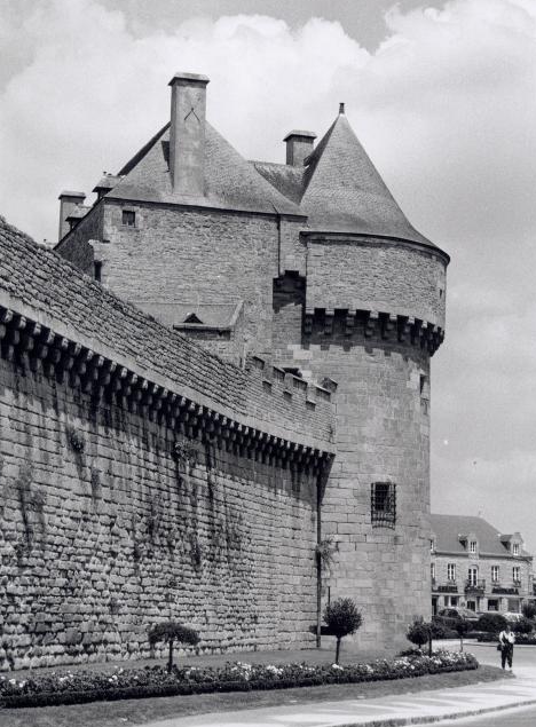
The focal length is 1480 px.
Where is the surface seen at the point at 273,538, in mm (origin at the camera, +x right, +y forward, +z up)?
(146, 41659, -4941)

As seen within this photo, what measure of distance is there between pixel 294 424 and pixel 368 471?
14.1 feet

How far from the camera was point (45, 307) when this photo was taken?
27.0 m

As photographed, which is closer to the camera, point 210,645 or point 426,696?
point 426,696

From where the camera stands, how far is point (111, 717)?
70.1 ft

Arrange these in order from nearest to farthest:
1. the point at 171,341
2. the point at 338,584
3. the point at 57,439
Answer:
the point at 57,439 → the point at 171,341 → the point at 338,584

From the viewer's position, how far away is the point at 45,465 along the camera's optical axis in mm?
27128

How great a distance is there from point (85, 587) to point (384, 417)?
762 inches

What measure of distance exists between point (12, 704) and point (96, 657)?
8364 mm

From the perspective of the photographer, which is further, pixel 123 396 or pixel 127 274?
pixel 127 274

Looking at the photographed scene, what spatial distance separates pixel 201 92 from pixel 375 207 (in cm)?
691

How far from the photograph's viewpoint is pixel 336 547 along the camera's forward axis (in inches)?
1780

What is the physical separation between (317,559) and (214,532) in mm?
8245

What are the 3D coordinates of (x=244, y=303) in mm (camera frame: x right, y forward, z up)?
(-724, 45619, 1835)

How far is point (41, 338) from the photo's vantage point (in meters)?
26.7

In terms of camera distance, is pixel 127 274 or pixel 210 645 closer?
pixel 210 645

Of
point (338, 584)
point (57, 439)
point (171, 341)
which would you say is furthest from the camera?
point (338, 584)

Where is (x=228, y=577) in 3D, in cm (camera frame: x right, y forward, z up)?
(-102, 3802, -551)

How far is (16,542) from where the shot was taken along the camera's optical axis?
2577 cm

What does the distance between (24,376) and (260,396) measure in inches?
588

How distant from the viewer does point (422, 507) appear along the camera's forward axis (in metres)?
47.4

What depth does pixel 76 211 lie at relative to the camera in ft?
184

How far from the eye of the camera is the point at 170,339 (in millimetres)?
34467
